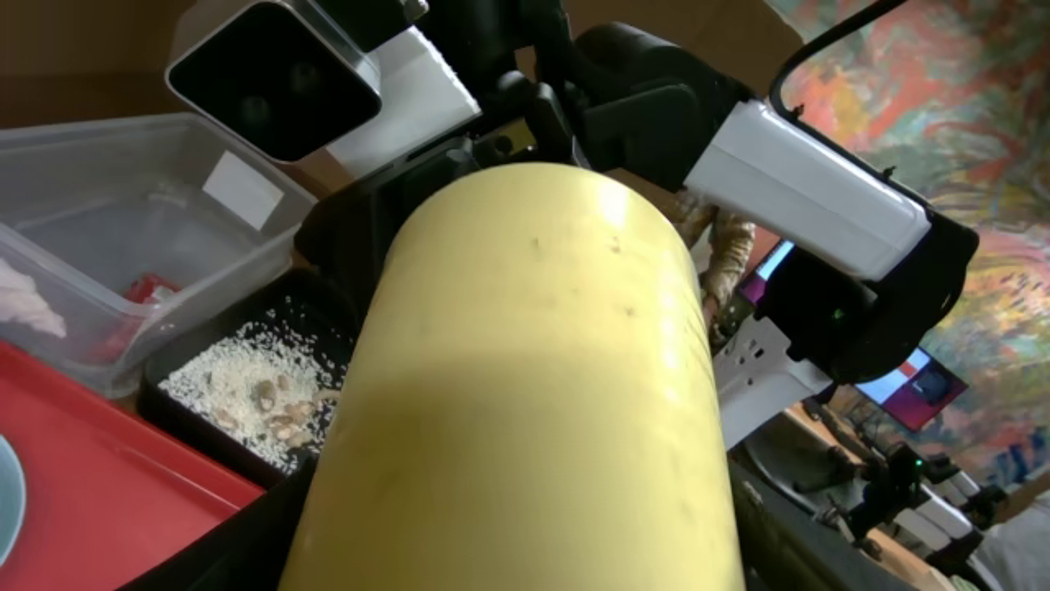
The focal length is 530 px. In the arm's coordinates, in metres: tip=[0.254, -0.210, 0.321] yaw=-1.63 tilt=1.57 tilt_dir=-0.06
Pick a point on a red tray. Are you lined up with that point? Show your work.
Red tray: pixel (128, 494)
Where the gripper would land if it went straight down: (521, 485)
Gap right in the picture ≈ -0.094 m
Gap up in the picture ≈ 0.192 m
Picture right, in the arm's axes = (cos(yaw), sin(yaw)) = (cos(-1.63), sin(-1.63)) = (-0.059, -0.998)
Picture up, in the arm's axes = (-sin(yaw), cos(yaw)) = (0.998, -0.059)
Move = gap right × picture right + gap up × picture up = -0.094 × (-0.059, -0.998) + 0.192 × (0.998, -0.059) = (0.197, 0.082) m
New position = tip + move = (0.254, -0.210) + (0.197, 0.082) = (0.451, -0.128) m
Distance to move = √(0.197² + 0.082²) = 0.213 m
Lined up (within 0.02 m)? 0.213 ≥ 0.02, so no
